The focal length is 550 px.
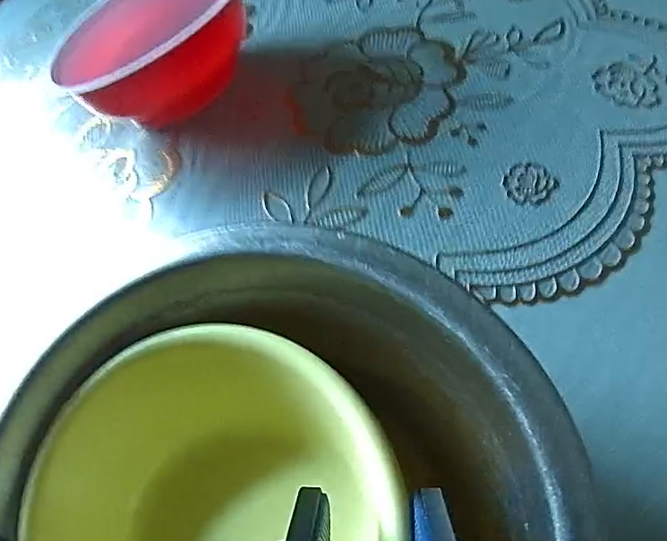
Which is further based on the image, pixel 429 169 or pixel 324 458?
pixel 429 169

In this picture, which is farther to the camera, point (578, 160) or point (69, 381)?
point (578, 160)

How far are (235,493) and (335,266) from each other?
0.075m

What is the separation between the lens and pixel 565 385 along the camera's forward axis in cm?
15.5

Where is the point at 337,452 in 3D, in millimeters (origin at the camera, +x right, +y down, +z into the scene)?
(1, 46, 133)

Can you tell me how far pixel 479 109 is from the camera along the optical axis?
0.221 m

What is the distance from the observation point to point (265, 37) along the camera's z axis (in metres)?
0.295

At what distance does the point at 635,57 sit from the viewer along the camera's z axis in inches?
8.54

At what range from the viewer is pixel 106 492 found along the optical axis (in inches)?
5.83

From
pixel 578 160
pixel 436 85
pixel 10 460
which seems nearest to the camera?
pixel 10 460

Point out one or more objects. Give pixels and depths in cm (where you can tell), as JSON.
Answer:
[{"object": "larger metal bowl", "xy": [506, 412], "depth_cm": 10.4}, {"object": "red plastic bowl", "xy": [152, 42]}, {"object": "yellow bowl", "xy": [193, 502], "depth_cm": 15.3}]

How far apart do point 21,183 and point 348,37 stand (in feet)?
0.692

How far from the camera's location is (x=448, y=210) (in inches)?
7.83

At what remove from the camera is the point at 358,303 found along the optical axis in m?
0.132

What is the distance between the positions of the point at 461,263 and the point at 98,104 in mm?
182

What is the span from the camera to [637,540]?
4.92 inches

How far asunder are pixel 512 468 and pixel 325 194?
0.141 metres

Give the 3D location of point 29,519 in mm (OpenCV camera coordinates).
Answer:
(-92, 70, 133)
